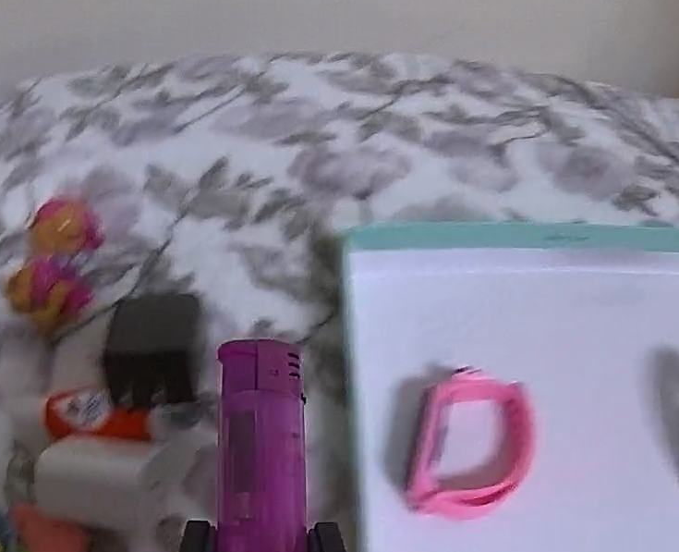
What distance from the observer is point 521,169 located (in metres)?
0.340

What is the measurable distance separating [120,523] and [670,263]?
304 millimetres

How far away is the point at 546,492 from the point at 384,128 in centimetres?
24.3

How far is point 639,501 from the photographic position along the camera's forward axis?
0.673ft

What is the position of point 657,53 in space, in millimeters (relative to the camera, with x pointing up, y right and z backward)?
(205, 278, -414)

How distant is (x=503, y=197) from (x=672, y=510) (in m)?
0.192

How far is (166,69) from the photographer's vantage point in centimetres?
42.9

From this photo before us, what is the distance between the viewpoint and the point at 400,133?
0.360 metres

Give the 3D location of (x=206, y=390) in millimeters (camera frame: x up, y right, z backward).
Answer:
(-50, -59, -243)

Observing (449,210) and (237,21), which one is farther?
(237,21)

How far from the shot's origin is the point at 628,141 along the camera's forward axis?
369 mm

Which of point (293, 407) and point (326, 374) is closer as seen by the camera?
point (293, 407)

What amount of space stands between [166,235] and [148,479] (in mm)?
155

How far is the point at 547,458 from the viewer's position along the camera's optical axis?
219 mm

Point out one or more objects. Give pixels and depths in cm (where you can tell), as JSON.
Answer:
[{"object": "pink watch band", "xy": [471, 454]}, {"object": "teal-rimmed white tray", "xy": [522, 234], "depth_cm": 27.1}, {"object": "translucent purple lighter", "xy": [259, 477], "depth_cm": 11.3}]

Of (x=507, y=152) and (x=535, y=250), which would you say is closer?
(x=535, y=250)

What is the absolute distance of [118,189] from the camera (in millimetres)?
328

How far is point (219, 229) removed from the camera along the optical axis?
30.6 centimetres
